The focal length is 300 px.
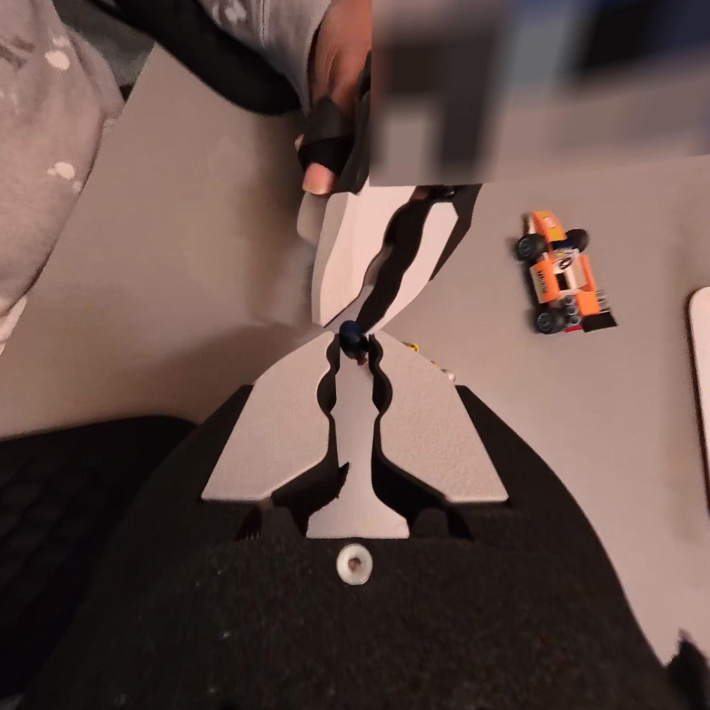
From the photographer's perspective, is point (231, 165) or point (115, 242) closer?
point (115, 242)

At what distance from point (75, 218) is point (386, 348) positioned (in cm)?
23.3

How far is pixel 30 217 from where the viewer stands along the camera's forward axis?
0.19m

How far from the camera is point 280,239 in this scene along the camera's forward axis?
22.2 cm

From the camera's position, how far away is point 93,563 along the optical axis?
159mm

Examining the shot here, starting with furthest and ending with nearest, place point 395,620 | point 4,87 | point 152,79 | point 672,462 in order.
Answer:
1. point 672,462
2. point 152,79
3. point 4,87
4. point 395,620

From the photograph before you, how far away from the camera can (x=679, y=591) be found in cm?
23.8

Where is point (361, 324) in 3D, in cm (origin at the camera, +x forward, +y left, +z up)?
(15.4, -0.4, 1.6)

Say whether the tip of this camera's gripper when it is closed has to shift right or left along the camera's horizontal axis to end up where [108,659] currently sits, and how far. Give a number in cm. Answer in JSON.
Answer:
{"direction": "left", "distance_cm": 3.3}

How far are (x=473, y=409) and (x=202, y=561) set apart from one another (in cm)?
7.2

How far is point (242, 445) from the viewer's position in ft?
0.24

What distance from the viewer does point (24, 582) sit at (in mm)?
152

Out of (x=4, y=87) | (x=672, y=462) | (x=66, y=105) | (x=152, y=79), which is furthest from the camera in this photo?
(x=672, y=462)

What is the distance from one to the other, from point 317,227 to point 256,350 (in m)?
0.10

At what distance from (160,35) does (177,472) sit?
32.3cm

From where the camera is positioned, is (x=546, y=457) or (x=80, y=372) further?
(x=546, y=457)

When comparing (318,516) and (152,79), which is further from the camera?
(152,79)

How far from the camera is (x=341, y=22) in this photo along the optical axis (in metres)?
0.15

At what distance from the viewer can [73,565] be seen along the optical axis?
0.515ft

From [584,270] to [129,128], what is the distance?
14.37 inches

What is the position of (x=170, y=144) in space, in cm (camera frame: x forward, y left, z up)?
(21.8, 13.5, 15.4)

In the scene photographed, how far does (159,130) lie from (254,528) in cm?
28.2

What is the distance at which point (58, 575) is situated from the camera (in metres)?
0.15

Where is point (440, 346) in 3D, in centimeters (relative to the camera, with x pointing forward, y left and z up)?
(23.2, -6.7, 0.6)

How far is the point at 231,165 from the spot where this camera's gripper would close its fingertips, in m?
0.18

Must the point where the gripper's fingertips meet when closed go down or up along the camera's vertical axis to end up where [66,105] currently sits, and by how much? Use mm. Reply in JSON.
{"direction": "up", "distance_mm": 154}

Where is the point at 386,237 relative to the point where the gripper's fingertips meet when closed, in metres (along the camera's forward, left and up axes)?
(0.033, -0.019, 0.061)
